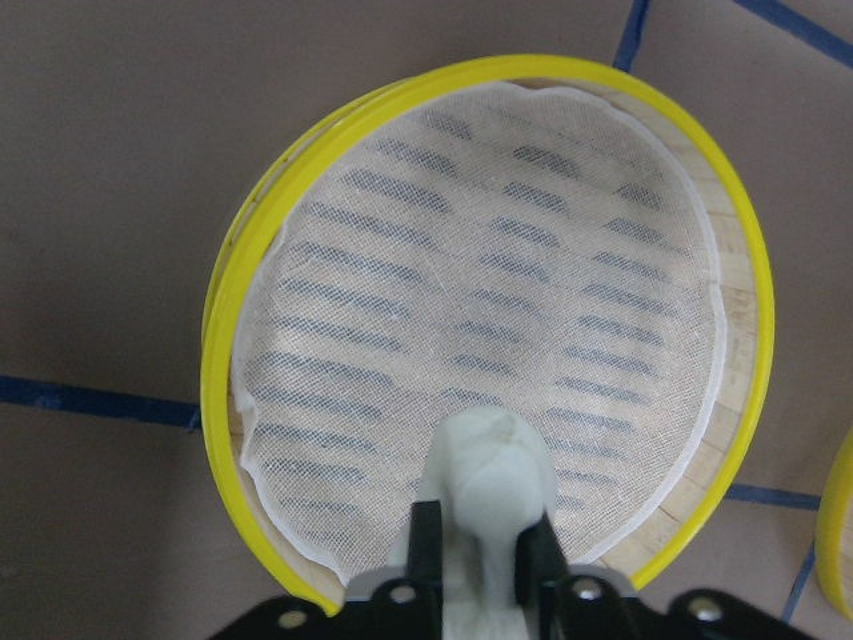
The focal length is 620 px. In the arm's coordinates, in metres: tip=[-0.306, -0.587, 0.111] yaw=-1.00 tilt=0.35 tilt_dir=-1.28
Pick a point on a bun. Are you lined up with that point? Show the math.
Bun: pixel (487, 467)
Where the gripper would land: (478, 544)
Gap right in the image ≈ 0.004 m
Gap up in the image ≈ 0.019 m
Image right, in the arm's axes = (cos(yaw), sin(yaw)) = (cos(-1.00), sin(-1.00)) = (0.540, -0.841)
Image up, in the arm's axes = (-sin(yaw), cos(yaw)) = (0.841, 0.540)
Move = gap right × image right + gap up × image up = 0.004 × (0.540, -0.841) + 0.019 × (0.841, 0.540) = (0.018, 0.007) m
New position = tip + move = (-0.306, -0.587) + (0.018, 0.007) = (-0.288, -0.580) m
Distance to move = √(0.018² + 0.007²) = 0.019 m
Lined up (within 0.02 m)? 0.019 < 0.02, so yes
